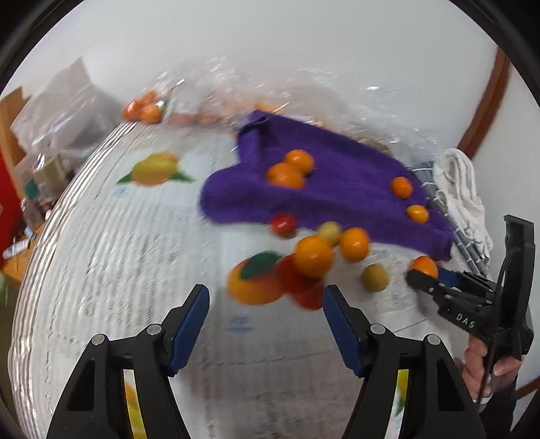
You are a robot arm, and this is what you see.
pixel (117, 223) depth estimate:
15 cm
pixel (167, 342) distance from lens:
6 cm
pixel (218, 92) observed depth:
26 cm
pixel (212, 270) camera depth:
15 cm
pixel (315, 312) range from camera:
15 cm
pixel (313, 340) vs pixel (193, 131) nearer camera:
pixel (313, 340)
